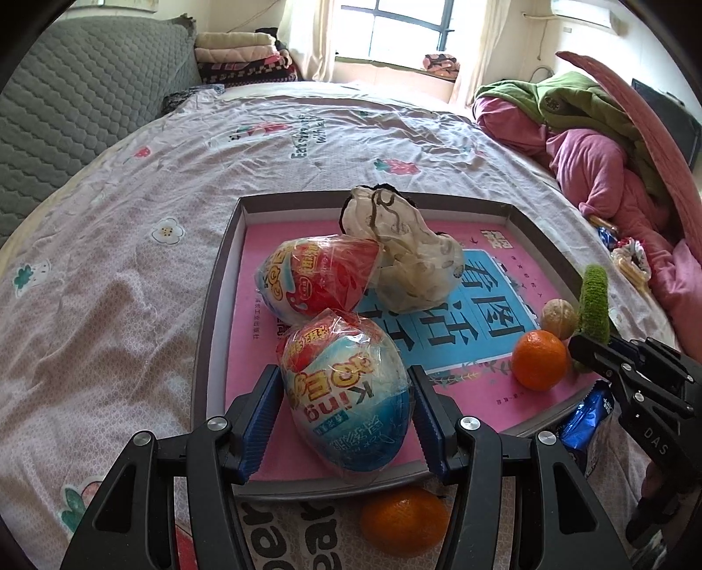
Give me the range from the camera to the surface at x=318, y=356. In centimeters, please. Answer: 9.8 cm
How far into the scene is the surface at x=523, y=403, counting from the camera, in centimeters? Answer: 13.7 cm
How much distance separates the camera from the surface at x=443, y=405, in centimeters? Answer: 8.8 cm
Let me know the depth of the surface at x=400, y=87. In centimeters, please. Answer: 208.7 cm
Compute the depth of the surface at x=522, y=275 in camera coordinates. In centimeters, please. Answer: 22.4 cm
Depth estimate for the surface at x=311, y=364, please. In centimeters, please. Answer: 9.7 cm
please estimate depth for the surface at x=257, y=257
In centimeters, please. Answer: 20.7 cm
